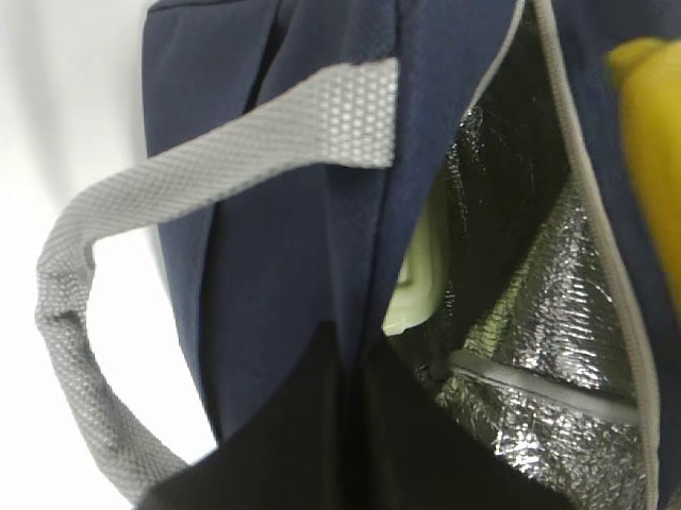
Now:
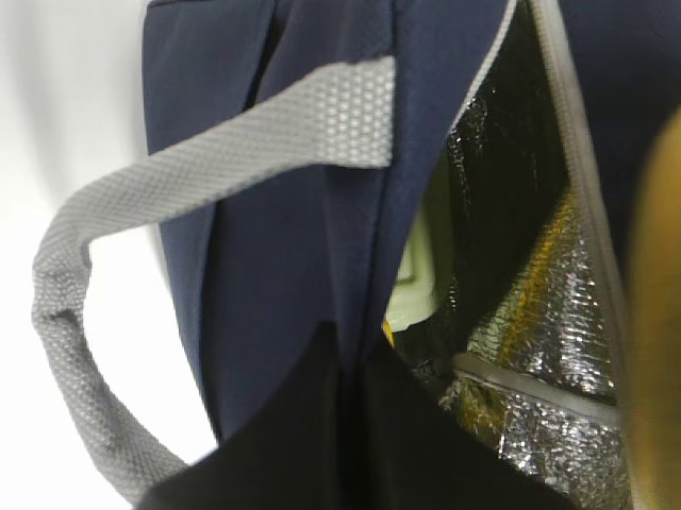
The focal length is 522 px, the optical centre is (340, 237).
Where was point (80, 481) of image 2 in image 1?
[81, 482]
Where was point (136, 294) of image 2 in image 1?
[137, 295]
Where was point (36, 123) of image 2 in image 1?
[37, 125]
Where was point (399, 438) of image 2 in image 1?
on the gripper
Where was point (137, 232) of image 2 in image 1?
[137, 233]
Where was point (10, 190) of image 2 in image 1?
[11, 192]
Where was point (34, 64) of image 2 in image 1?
[35, 66]
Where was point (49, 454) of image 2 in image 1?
[50, 455]
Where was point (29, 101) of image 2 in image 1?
[30, 103]
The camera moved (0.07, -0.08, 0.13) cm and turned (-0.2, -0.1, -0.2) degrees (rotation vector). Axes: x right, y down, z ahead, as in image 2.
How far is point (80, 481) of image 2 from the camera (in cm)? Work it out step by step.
Same point in image 1: (81, 482)
Lens distortion: small
Corrected for the turn = (81, 482) rotated by (0.2, 0.1, 0.2) degrees = (82, 479)
Disparity in x = 82 - 80 = 2 px, too small to triangulate
Estimated depth ~ 29.4 cm
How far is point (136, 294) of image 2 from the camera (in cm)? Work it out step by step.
Same point in image 1: (137, 295)
Lens distortion: small
Corrected for the turn = (137, 295) rotated by (0.2, 0.1, 0.2) degrees = (138, 292)
Disparity in x = 138 - 136 = 2 px, too small to triangulate
Estimated depth ~ 29.3 cm
